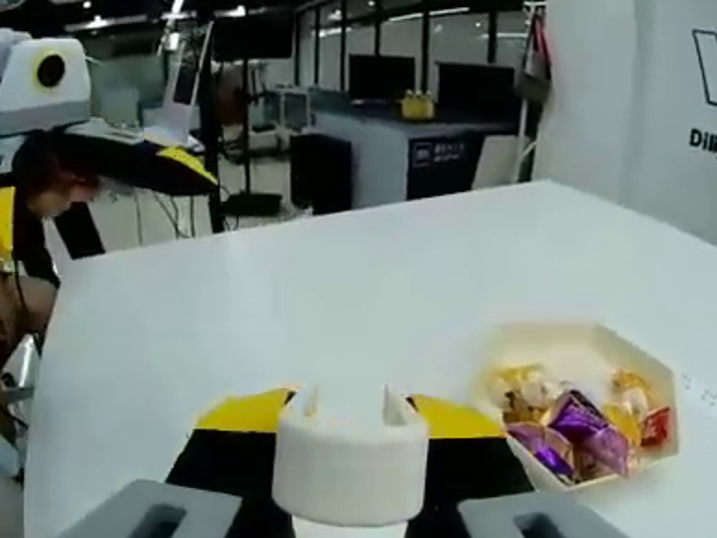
Which is closest to the camera between point (x=462, y=108) and point (x=546, y=220)?
point (x=546, y=220)
Estimate the distance between the camera and point (x=124, y=281).
475 millimeters
From this vantage point, how far off is point (x=592, y=285)?
509 millimeters
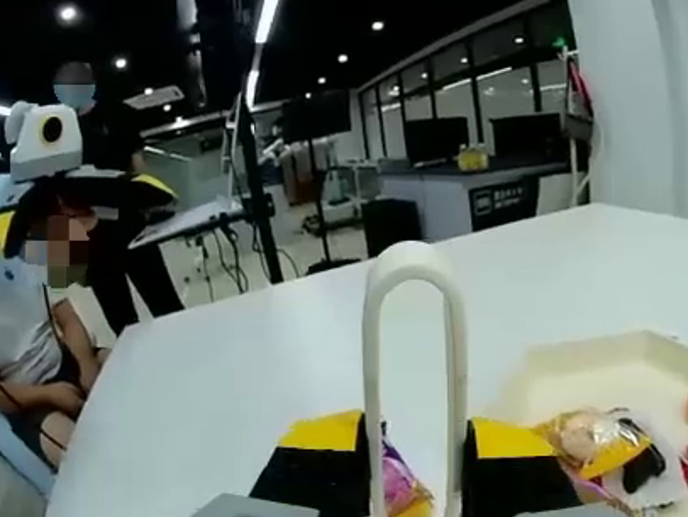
Which is closest to the camera between point (x=243, y=465) and point (x=553, y=12)?
point (x=243, y=465)
Estimate the distance between the camera and point (x=332, y=468).
74 millimeters
From this vantage point, how far off is point (x=573, y=450)?
150 millimeters
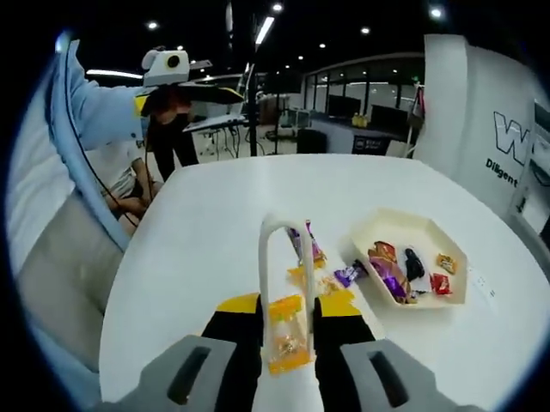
Which is closest to the camera between point (x=321, y=106) and point (x=366, y=126)?
point (x=366, y=126)
Estimate the distance between the camera and point (x=349, y=155).
691 millimeters
From this vantage point, how far off is point (x=361, y=324)?
66 millimeters
